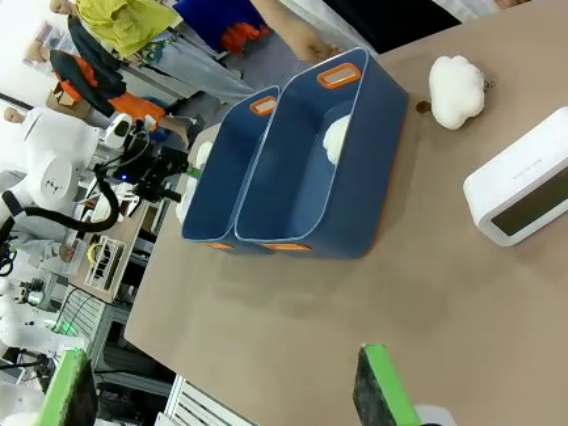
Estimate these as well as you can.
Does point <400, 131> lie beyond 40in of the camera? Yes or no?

No

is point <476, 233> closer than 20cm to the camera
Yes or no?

No

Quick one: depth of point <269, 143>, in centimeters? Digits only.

72.1

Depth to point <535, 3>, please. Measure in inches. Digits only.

19.7

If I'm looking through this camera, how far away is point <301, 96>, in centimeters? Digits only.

74.2

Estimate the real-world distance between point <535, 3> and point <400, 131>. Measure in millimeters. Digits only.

255

